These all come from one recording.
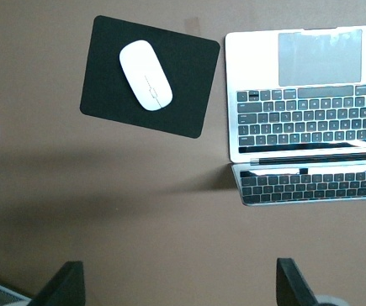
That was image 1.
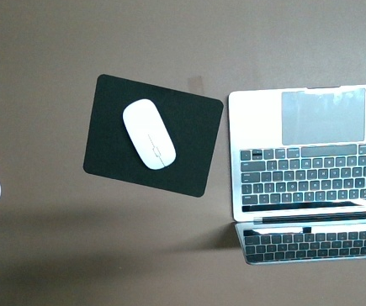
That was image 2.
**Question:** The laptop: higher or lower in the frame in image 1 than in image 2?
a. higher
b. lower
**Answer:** a.

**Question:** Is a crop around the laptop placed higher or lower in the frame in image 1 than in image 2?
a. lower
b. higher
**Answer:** b.

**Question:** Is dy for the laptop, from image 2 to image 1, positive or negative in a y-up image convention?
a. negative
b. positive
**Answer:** b.

